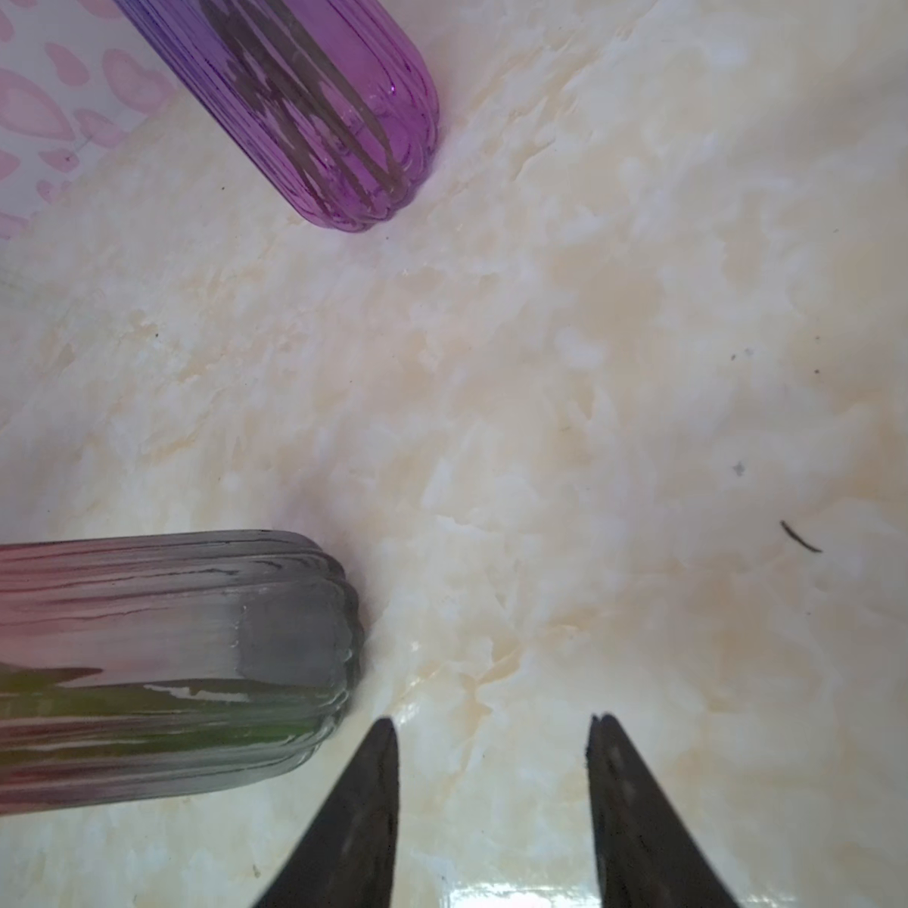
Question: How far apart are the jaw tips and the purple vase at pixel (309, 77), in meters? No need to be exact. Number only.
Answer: 0.26

